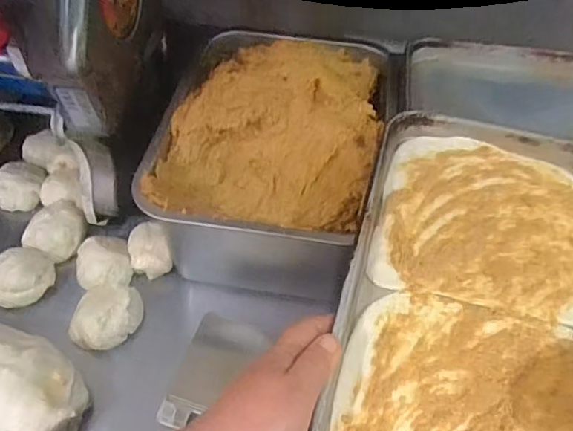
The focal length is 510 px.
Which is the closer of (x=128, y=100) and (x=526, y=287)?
(x=526, y=287)

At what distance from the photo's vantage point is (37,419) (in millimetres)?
460

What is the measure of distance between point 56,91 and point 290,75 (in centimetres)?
25.2

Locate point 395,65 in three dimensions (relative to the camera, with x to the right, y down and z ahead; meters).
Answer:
(0.141, -0.195, 0.659)

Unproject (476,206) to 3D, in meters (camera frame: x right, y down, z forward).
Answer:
(0.171, -0.008, 0.459)

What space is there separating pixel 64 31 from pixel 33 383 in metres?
0.320

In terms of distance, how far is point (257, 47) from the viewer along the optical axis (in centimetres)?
69.2

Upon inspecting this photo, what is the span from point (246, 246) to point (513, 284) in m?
0.286

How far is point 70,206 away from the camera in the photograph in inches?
25.41

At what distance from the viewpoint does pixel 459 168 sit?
1.617ft

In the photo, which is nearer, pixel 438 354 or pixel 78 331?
pixel 438 354

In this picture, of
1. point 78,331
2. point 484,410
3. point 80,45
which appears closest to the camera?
point 484,410

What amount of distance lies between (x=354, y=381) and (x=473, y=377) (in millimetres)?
84

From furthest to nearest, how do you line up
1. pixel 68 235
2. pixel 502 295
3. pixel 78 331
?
pixel 68 235, pixel 78 331, pixel 502 295

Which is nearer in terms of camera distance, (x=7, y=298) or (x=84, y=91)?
(x=84, y=91)

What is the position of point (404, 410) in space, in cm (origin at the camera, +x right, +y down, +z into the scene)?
(7.9, 13.0, 33.9)

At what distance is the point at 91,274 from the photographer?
58.9 cm

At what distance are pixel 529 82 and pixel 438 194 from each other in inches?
11.32

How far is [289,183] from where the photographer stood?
56.0cm

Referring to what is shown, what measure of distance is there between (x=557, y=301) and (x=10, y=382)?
0.478 meters

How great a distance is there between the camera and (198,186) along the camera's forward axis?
1.859 ft

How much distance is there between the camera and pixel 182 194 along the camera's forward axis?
560mm

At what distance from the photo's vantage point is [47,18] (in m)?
0.434
